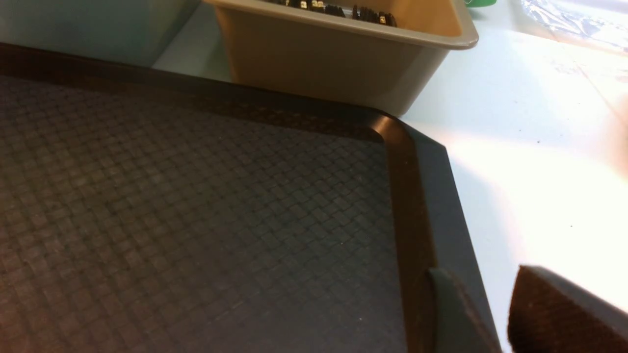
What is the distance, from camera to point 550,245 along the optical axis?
312mm

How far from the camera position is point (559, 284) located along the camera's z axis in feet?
0.306

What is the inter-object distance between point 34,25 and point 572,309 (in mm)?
424

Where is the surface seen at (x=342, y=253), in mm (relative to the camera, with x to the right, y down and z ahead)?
(11, 41, 268)

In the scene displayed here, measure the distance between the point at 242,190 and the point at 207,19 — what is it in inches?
11.29

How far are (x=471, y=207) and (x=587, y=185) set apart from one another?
117mm

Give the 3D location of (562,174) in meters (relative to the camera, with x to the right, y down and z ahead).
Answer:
(0.202, -0.009, 0.378)

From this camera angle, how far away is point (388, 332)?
9.17 inches

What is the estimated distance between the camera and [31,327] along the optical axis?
20.7 centimetres

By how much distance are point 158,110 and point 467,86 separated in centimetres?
31.3

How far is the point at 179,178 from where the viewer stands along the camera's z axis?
0.972ft

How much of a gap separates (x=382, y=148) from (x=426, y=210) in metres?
0.095

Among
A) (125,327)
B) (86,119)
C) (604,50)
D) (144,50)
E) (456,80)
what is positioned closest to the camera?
(125,327)

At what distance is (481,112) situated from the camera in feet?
1.435

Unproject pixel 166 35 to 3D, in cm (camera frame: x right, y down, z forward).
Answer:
(-14.8, -14.1, 42.1)

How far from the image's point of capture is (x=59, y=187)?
10.83 inches

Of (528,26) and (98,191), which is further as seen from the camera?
(528,26)

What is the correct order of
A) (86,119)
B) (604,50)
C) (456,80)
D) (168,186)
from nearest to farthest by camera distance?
(168,186), (86,119), (456,80), (604,50)

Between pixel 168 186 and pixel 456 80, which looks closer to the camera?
pixel 168 186

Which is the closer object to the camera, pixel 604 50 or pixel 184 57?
pixel 184 57

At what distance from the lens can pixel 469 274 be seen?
242mm

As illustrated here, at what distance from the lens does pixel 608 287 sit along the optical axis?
290mm

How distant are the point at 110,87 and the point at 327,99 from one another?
0.595 feet
